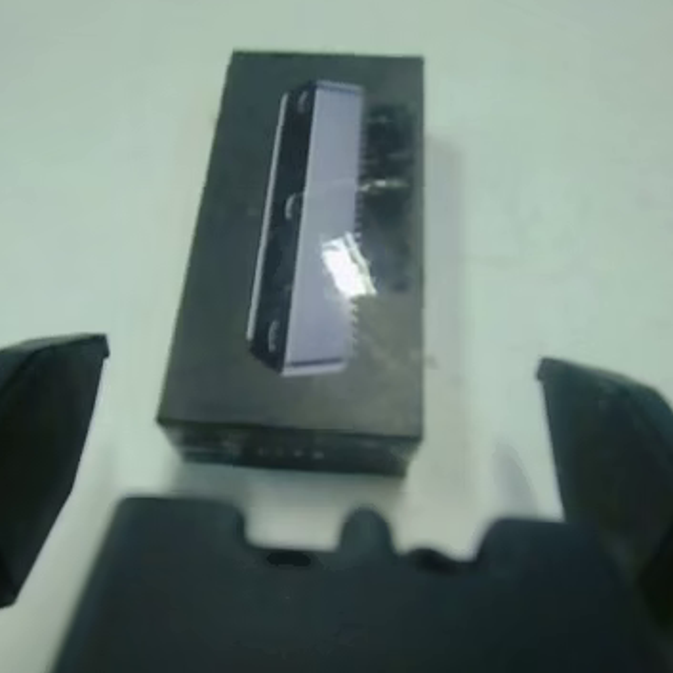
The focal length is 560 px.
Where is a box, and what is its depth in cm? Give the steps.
Pixel: (298, 342)
Edges: (191, 258), (421, 266)
Size in pixels = sqrt((421 - 191)**2 + (266 - 258)**2) = 230 px
Real size ~ 5.4 cm
Depth = focal length * real size / size in pixels = 560 * 5.4 / 230 = 13.1 cm
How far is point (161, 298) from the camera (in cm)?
15.1
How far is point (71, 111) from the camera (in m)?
0.18
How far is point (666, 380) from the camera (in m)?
0.14
